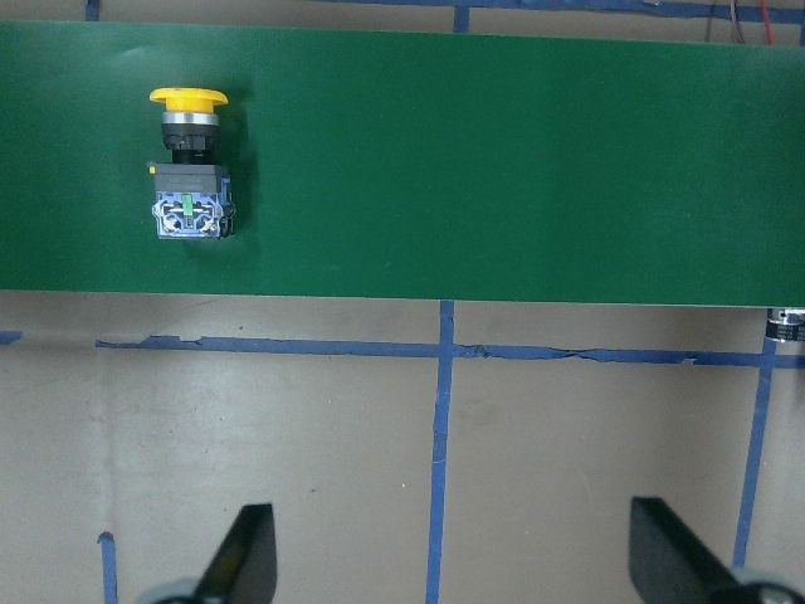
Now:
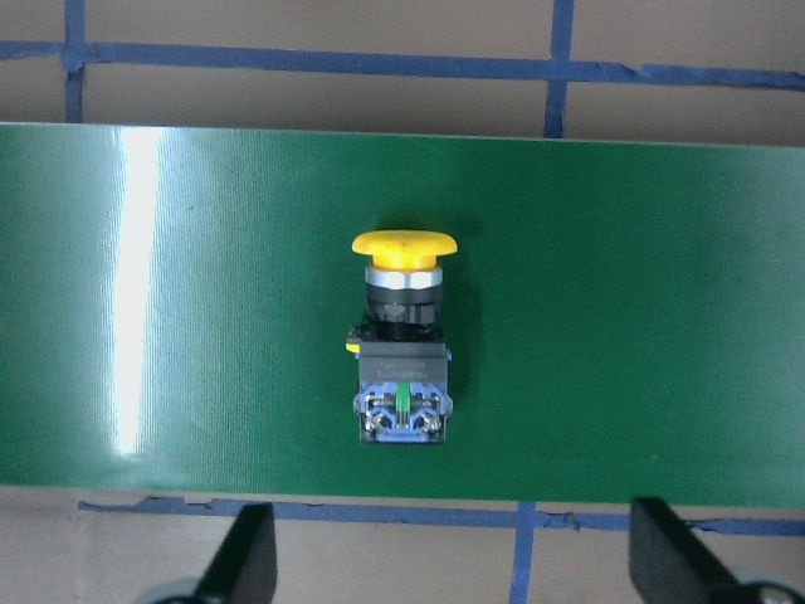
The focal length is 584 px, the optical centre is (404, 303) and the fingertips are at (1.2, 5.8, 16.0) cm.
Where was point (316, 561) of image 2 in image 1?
[284, 386]
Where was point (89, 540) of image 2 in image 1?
[104, 371]
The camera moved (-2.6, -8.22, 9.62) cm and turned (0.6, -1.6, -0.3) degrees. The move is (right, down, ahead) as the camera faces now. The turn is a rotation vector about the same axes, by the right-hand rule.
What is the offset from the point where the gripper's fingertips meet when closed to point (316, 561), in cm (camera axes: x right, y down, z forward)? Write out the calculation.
Match in image 1: (284, 386)
Lens distortion: small
Corrected for the turn = (284, 386) rotated by (-0.6, 1.6, 0.3) degrees = (300, 391)
Disparity in y = 391 - 561 = -170 px
Pixels from centre = 391 - 303 = 88 px
Depth = (focal length * move down - pixels from centre * move ahead) / disparity = (584 * (-8.22) - 88 * 9.62) / (-170) = (-4800.48 - 846.56) / (-170) = -5647.04 / (-170) = 33.2 cm
Right of the camera = (x - centre x) * depth / focal length = (316 - 404) * 33.2 / 584 = -5.0 cm
Down from the camera = (y - centre y) * depth / focal length = (561 - 303) * 33.2 / 584 = 14.7 cm
Offset = (right, down, depth) - fingertips = (-5.0, 14.7, 33.2) - (1.2, 5.8, 16.0) = (-6.2, 8.9, 17.2) cm
Is that point where the fingertips would close? no
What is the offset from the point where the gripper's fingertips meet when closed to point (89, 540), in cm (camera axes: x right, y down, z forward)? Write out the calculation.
Match in image 1: (104, 371)
Lens distortion: small
Corrected for the turn = (104, 371) rotated by (-0.6, 1.6, 0.3) degrees = (124, 375)
Disparity in y = 375 - 540 = -165 px
Pixels from centre = 375 - 303 = 72 px
Depth = (focal length * move down - pixels from centre * move ahead) / disparity = (584 * (-8.22) - 72 * 9.62) / (-165) = (-4800.48 - 692.64) / (-165) = -5493.12 / (-165) = 33.3 cm
Right of the camera = (x - centre x) * depth / focal length = (89 - 404) * 33.3 / 584 = -18.0 cm
Down from the camera = (y - centre y) * depth / focal length = (540 - 303) * 33.3 / 584 = 13.5 cm
Offset = (right, down, depth) - fingertips = (-18.0, 13.5, 33.3) - (1.2, 5.8, 16.0) = (-19.2, 7.7, 17.3) cm
Is that point where the fingertips would close? no
